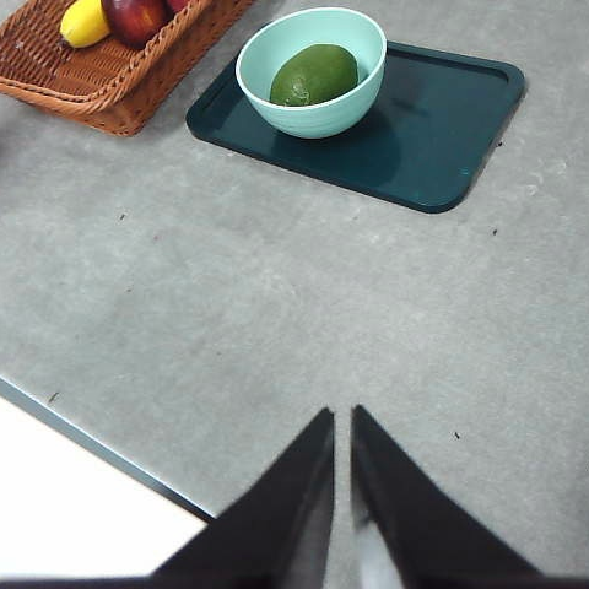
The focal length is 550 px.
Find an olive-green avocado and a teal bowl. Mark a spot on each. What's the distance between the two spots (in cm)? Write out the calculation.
Olive-green avocado: at (315, 73), depth ≈ 43.3 cm
Teal bowl: at (313, 117), depth ≈ 41.5 cm
Gap across the image ≈ 4.0 cm
Depth gap = 43.3 − 41.5 = 1.8 cm
Total distance = √(gap across the image² + depth gap²) = √(4.0² + 1.8²) = 4.4 cm
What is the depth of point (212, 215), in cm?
45.0
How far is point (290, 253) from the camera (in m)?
0.42
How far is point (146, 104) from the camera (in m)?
0.51
